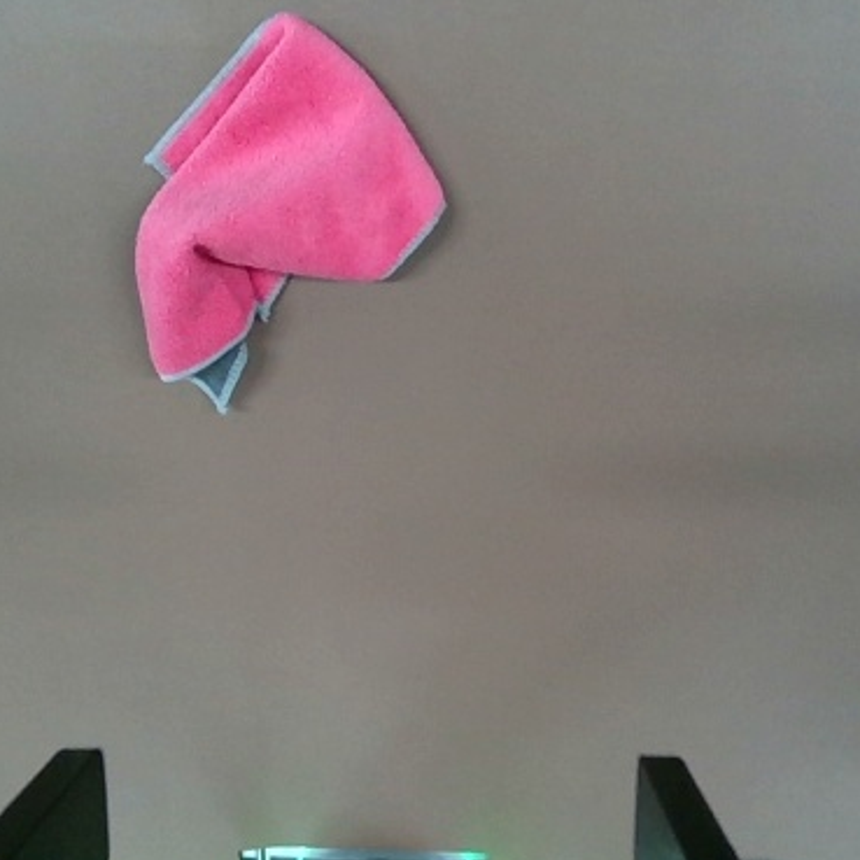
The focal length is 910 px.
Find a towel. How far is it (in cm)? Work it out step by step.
Pixel: (283, 199)
Endpoints: (144, 331), (383, 92)
Span in the image = √((383 − 144)² + (331 − 92)²) = 338 px
Physical span ≈ 18.8 cm
Depth = focal length × physical span / span in the image = 910 × 18.8 / 338 = 50.6 cm
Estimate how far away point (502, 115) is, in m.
0.50
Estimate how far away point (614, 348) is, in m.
0.55
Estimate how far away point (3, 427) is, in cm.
57.4
